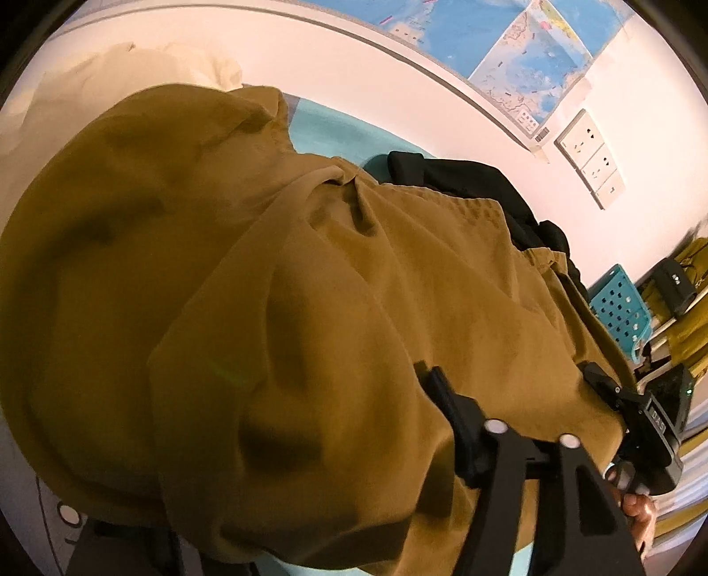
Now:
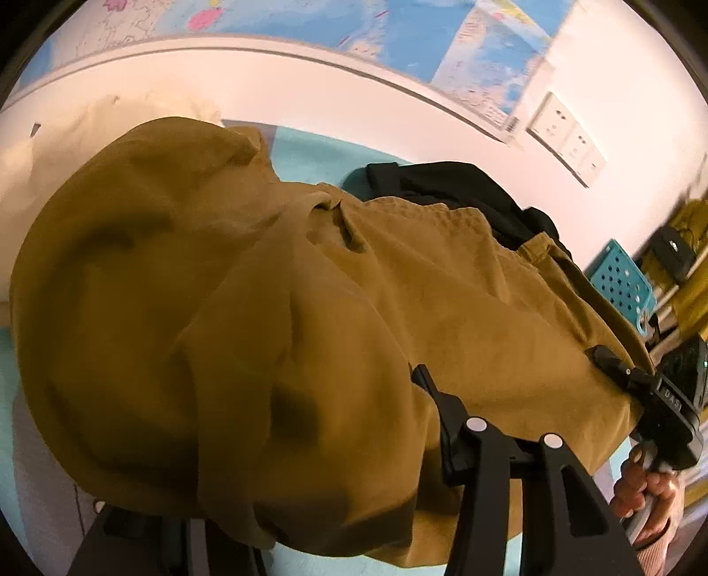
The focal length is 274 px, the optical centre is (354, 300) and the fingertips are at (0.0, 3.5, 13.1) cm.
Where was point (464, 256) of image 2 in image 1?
[481, 248]
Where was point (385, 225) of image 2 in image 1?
[401, 204]
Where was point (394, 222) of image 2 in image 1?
[411, 202]
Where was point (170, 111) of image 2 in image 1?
[188, 66]
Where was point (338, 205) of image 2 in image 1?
[352, 180]
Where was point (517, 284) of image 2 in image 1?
[528, 285]
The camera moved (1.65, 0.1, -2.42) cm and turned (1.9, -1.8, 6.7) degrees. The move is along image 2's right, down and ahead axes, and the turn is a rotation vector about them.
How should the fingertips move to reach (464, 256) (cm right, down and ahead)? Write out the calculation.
In image 1: (481, 248)
Lens distortion: too large to triangulate
Estimated depth ≈ 20.9 cm
Right of the camera ≈ 9.0 cm
Down from the camera ≈ -3.6 cm
Offset = (right, down, depth) − fingertips = (9.0, -3.6, 20.9) − (0.0, 3.5, 13.1) = (9.0, -7.1, 7.8) cm
Between the fingers? no
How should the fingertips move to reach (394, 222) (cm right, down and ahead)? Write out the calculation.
In image 1: (411, 202)
Lens distortion: too large to triangulate
Estimated depth ≈ 20.1 cm
Right of the camera ≈ 3.1 cm
Down from the camera ≈ -5.9 cm
Offset = (right, down, depth) − fingertips = (3.1, -5.9, 20.1) − (0.0, 3.5, 13.1) = (3.1, -9.4, 7.0) cm
Between the fingers? no
